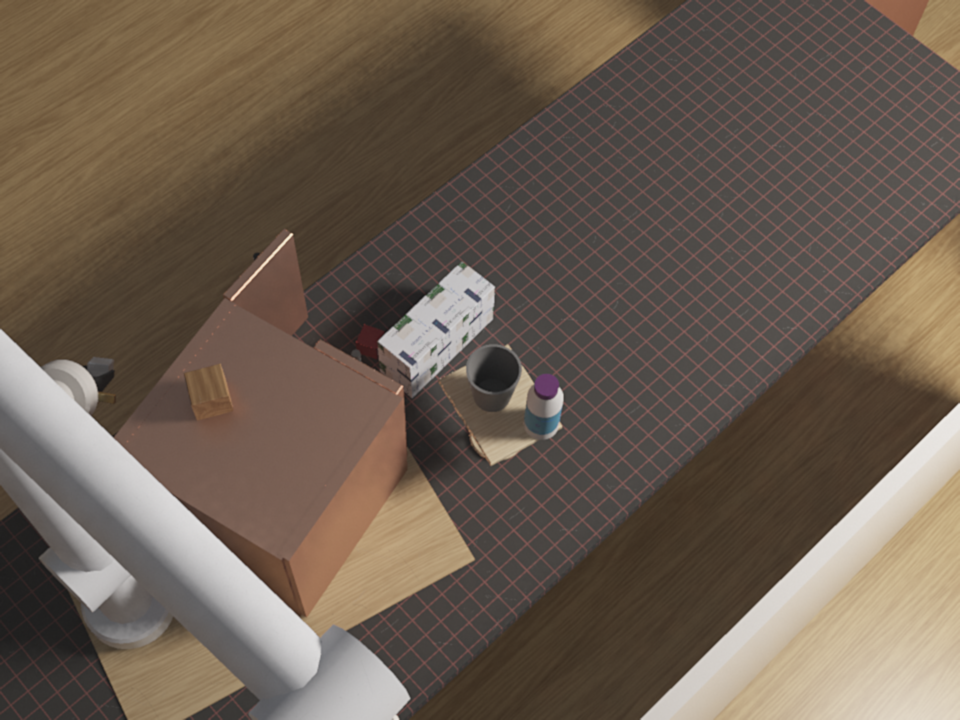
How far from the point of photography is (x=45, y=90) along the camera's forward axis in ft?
9.971

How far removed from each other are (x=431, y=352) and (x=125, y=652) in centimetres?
55.2

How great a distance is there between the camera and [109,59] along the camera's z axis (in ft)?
10.111

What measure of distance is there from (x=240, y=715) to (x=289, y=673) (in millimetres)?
698

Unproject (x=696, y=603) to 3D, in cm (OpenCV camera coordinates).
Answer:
(40.0, 44.9, 254.3)

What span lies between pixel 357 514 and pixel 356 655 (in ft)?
2.211

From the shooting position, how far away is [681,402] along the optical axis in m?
1.921

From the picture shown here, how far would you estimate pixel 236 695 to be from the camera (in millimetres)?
1724

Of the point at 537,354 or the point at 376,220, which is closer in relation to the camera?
the point at 537,354

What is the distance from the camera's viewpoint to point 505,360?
176.4 centimetres

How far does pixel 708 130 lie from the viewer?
2.133m

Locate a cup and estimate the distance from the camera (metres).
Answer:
(493,376), 1.801 metres

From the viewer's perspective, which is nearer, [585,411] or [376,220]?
[585,411]

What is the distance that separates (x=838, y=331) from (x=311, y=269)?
108.7 cm

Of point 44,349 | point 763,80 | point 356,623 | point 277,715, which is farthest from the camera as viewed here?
point 44,349

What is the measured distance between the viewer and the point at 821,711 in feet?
8.063

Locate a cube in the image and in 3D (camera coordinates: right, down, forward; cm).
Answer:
(369, 341), at (-15.4, -2.6, 191.9)

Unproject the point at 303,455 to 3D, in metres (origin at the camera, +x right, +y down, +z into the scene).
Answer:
(-0.208, 0.113, 1.626)

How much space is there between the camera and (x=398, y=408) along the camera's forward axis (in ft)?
5.467
